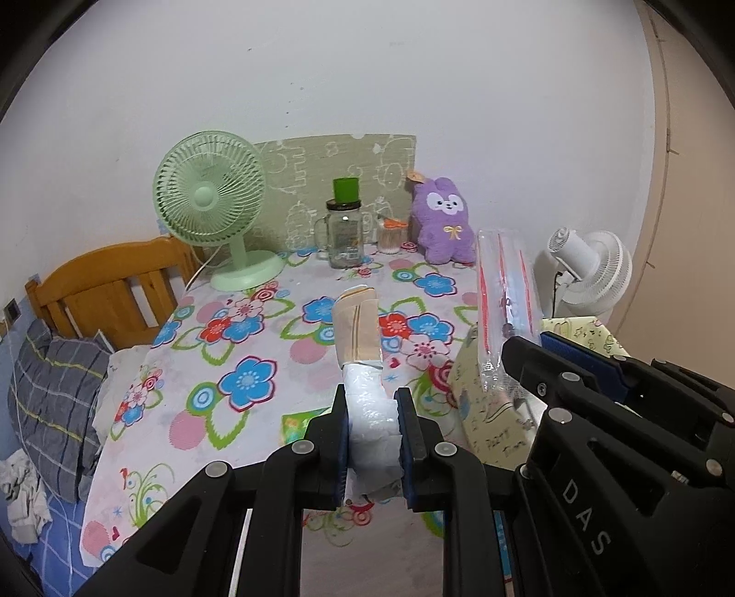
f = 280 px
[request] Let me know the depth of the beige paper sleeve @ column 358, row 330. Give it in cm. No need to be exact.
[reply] That's 12 cm.
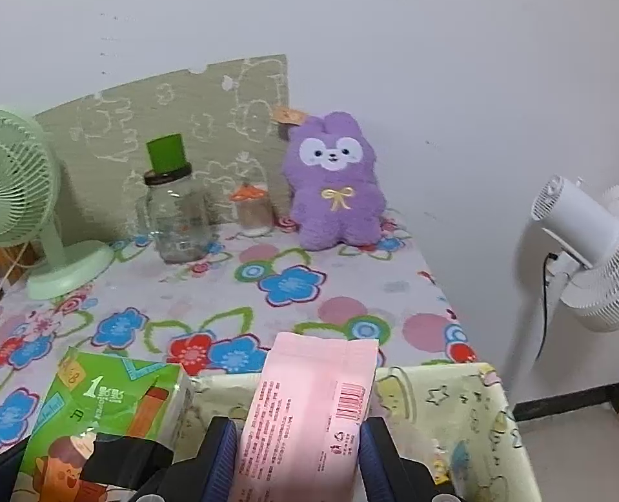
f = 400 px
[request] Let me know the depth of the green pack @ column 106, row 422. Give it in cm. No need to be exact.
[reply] That's 11 cm.
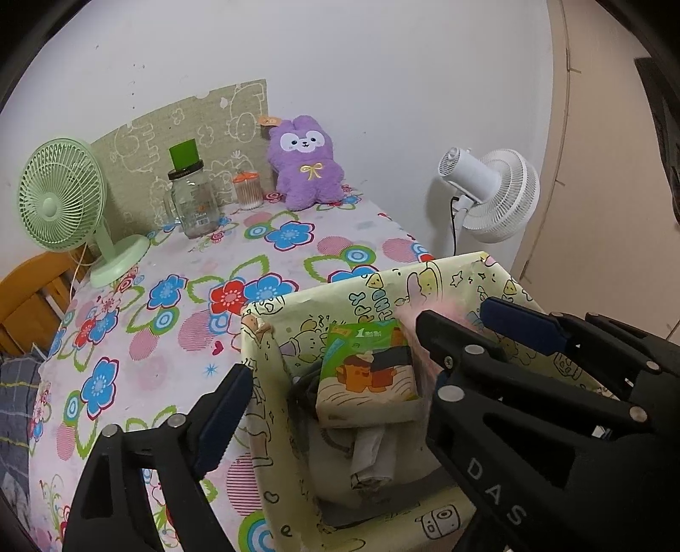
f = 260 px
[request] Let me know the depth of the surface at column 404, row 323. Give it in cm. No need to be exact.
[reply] That's 16 cm.
